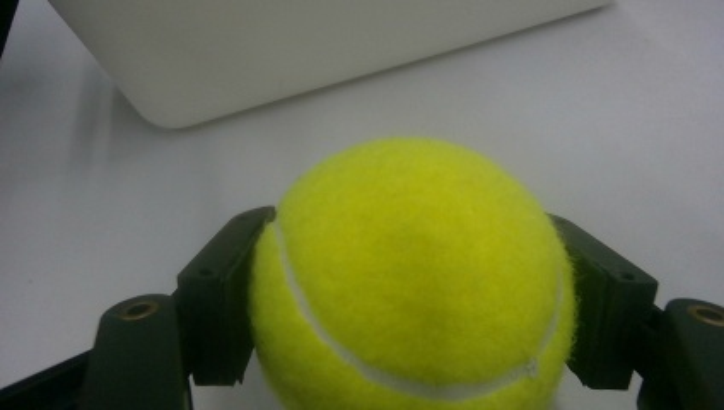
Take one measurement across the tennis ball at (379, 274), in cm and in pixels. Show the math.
Physical span ~ 6.3 cm
Endpoints: (253, 274), (571, 274)
Span in pixels = 571 - 253 = 318 px
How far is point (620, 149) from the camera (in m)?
0.148
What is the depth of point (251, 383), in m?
0.092
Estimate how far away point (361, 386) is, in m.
0.060
